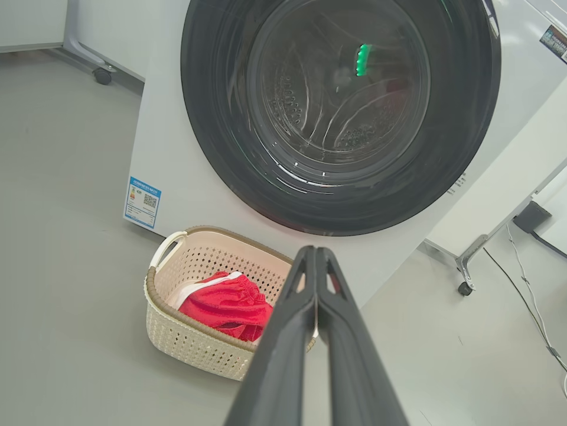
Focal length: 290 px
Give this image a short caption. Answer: Gripper near a laundry basket and washer
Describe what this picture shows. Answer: A robot gripper points toward a beige basket of red and white fabric on a grey floor, in front of a white washing machine with a dark round door.
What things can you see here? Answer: A front-loading washing machine, a plastic basket with red cloth in it, gripper jaws, some cables, and legs on black casters.
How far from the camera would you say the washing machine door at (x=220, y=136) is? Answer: 48.0 centimetres.
